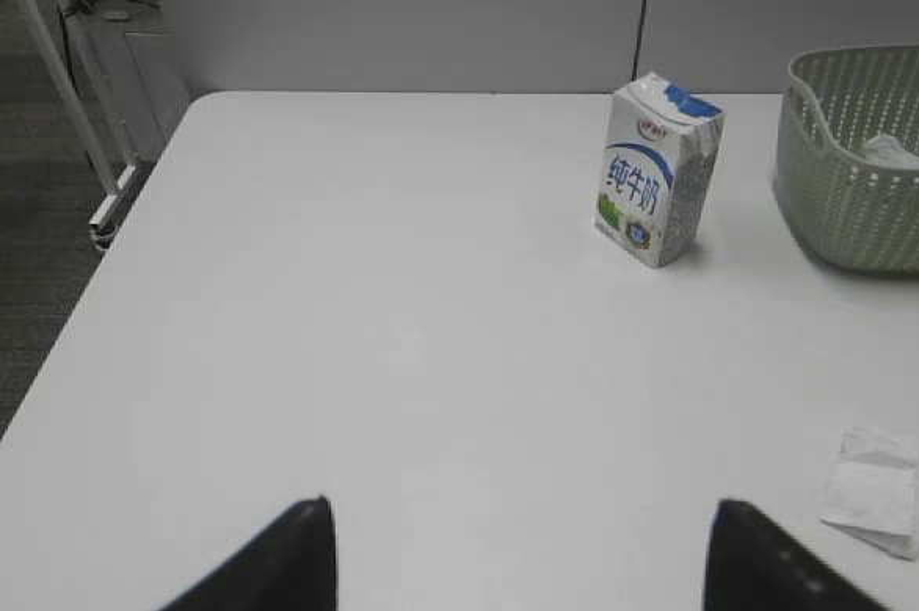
The left-right offset of the basket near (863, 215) with respect to the end effector is 21 centimetres right.
To line up with the blue-and-white carton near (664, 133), the gripper must shift right.
On the wrist cam picture, the blue-and-white carton is away from where the fingers aim, vertically, by 3 centimetres up.
For the fingertips to be even with the basket, the arm must advance 37 centimetres.
